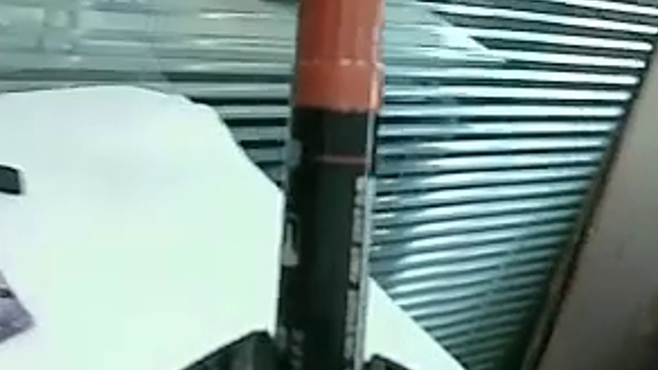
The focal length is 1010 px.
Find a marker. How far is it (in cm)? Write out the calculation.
Pixel: (314, 233)
Edges: (278, 306), (366, 312)
Apparent span = √((366 - 278)² + (312 - 306)²) = 88 px
Real span ≈ 1.1 cm
Depth = focal length · real span / apparent span = 1010 · 1.1 / 88 = 12.6 cm
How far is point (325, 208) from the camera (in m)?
0.128
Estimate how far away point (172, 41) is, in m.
0.746
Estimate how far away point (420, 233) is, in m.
1.042
